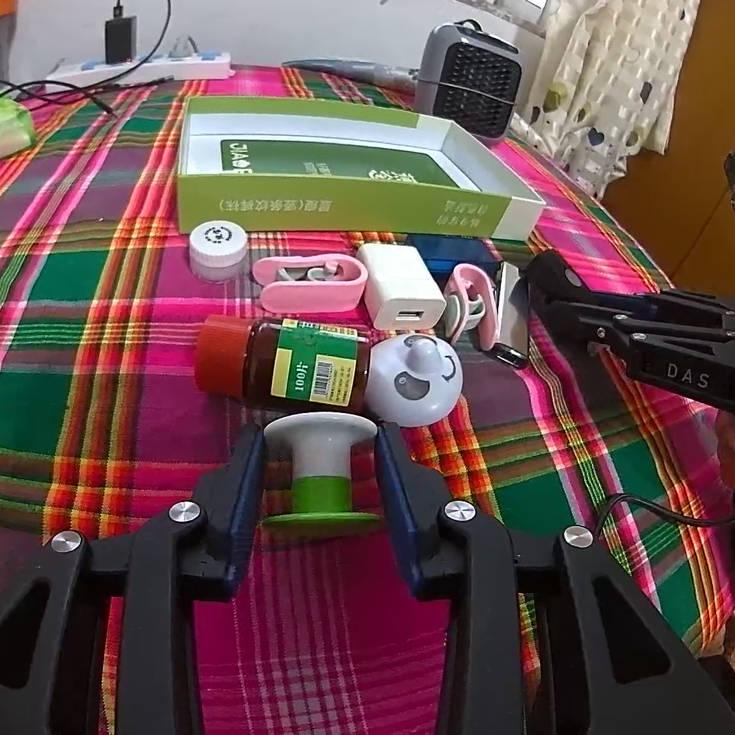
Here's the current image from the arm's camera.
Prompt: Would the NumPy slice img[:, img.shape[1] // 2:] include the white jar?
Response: No.

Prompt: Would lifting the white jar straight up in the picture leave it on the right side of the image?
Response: No.

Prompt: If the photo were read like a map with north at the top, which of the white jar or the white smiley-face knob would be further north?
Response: The white jar.

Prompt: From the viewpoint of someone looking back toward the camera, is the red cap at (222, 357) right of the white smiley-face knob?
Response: Yes.

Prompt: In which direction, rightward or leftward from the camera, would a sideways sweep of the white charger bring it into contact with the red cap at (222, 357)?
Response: Leftward.

